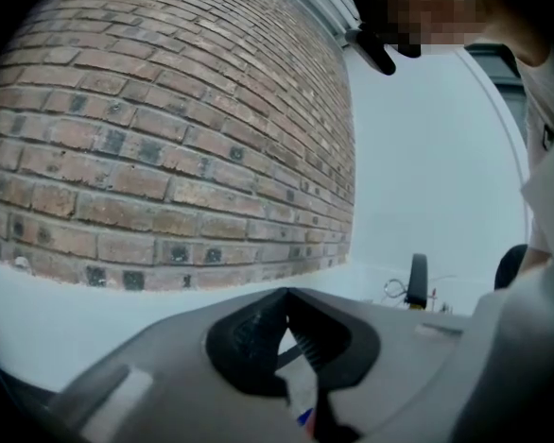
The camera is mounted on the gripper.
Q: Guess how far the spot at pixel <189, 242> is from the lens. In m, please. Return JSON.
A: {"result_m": 0.253}
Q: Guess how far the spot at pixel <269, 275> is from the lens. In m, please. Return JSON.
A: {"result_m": 0.393}
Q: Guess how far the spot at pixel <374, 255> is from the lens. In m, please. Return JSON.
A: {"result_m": 0.686}
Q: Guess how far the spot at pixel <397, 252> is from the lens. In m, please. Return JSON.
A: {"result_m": 0.605}
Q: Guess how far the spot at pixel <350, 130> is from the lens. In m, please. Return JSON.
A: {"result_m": 0.757}
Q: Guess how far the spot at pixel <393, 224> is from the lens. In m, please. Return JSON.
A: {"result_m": 0.638}
